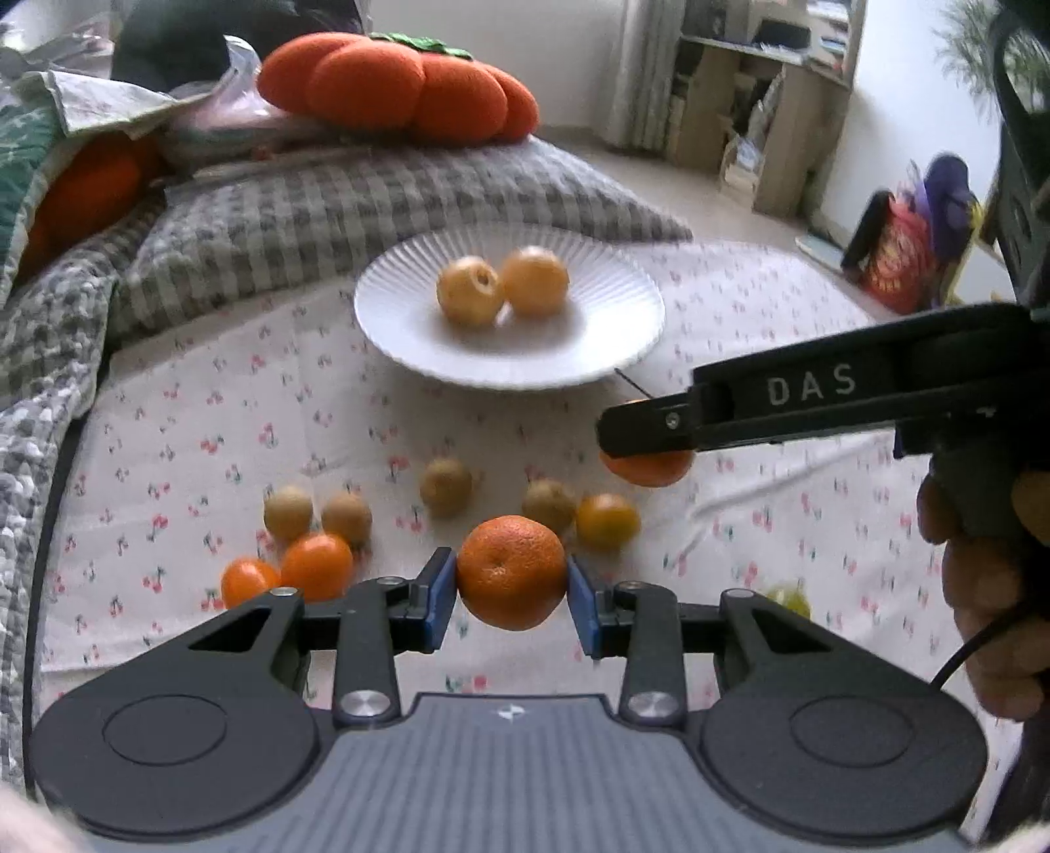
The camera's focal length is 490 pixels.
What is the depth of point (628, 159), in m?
2.027
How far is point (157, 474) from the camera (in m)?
0.257
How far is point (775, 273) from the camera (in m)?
0.491
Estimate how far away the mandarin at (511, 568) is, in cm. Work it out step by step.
Actual size ≈ 3.3 cm
Edge pixels: (511, 515), (511, 631)
Size in the image = 631 - 515 = 116 px
Depth = focal length · actual size / size in the image = 490 · 3.3 / 116 = 13.9 cm
